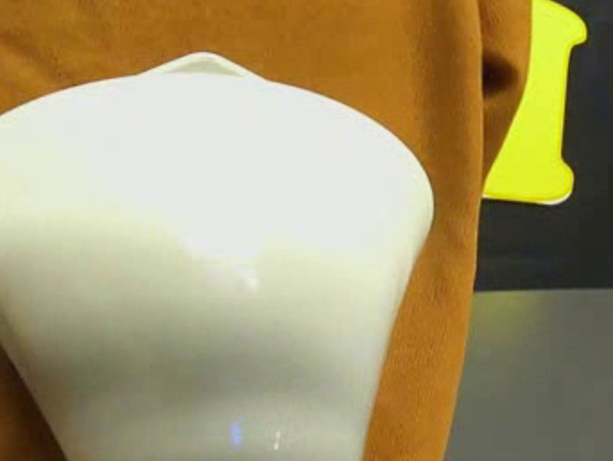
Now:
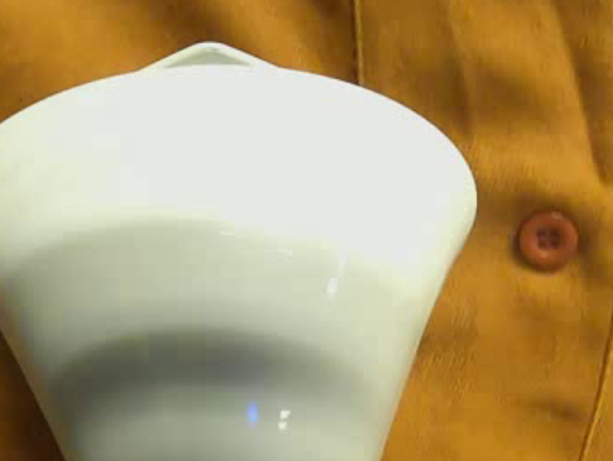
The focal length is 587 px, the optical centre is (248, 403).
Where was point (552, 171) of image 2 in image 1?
out of view
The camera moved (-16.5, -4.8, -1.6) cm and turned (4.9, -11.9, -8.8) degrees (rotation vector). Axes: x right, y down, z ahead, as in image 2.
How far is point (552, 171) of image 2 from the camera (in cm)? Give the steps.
In image 1: out of view, so can't triangulate
Depth by eye ≈ 10.5 cm
